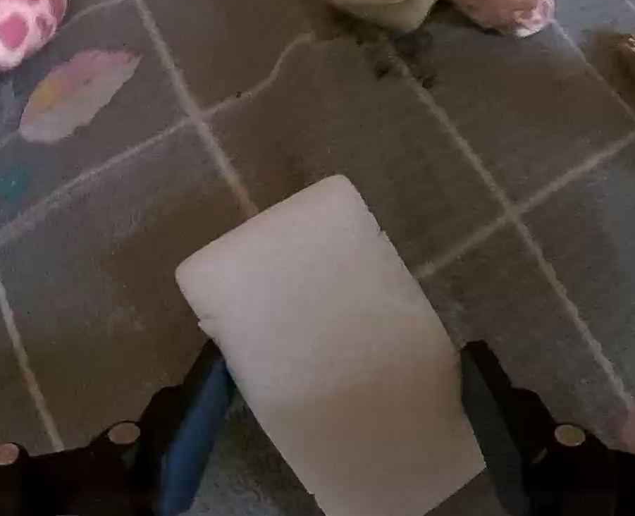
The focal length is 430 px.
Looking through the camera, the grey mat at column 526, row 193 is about 157 mm away.
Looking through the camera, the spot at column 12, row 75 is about 174 mm away.
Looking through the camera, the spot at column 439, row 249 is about 149 mm away.
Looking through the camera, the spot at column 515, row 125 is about 168 mm away.
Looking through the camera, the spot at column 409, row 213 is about 153 mm away.
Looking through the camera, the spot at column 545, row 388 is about 133 mm away.
